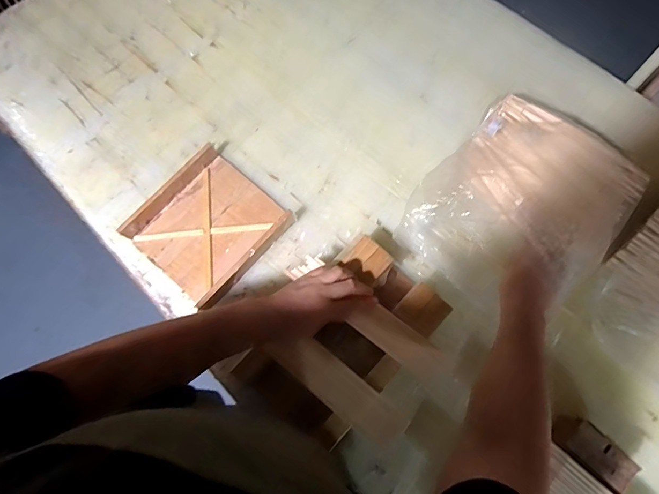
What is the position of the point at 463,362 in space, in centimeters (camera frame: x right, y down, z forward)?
(19.7, 16.8, 53.8)

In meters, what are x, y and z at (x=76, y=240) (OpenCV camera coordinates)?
(-1.227, -0.030, 1.968)

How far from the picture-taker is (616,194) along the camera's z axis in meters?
0.524

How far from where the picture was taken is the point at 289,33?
76.0 centimetres

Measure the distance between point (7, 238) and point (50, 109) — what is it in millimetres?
1431

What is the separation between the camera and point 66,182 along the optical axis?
0.715 metres

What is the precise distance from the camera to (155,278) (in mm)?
636

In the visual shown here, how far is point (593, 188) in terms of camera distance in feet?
1.747

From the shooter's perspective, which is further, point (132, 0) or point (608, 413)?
point (132, 0)

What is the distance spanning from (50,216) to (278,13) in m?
1.623

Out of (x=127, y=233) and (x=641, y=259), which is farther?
(x=127, y=233)

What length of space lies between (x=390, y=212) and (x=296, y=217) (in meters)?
0.159

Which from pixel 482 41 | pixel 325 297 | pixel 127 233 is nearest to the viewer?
pixel 325 297

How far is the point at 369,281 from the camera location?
541mm

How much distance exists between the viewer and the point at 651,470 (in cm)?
48.3

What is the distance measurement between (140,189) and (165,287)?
191 mm

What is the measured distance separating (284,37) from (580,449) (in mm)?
838

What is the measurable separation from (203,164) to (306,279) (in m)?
0.314

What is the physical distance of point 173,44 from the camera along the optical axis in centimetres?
78.2

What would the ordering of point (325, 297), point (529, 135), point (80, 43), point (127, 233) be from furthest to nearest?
point (80, 43) > point (127, 233) > point (529, 135) > point (325, 297)

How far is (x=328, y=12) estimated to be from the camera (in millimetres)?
778

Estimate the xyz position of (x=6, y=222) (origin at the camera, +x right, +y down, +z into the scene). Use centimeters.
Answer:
(-140.8, -10.7, 179.1)

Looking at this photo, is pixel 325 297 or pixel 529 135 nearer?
pixel 325 297
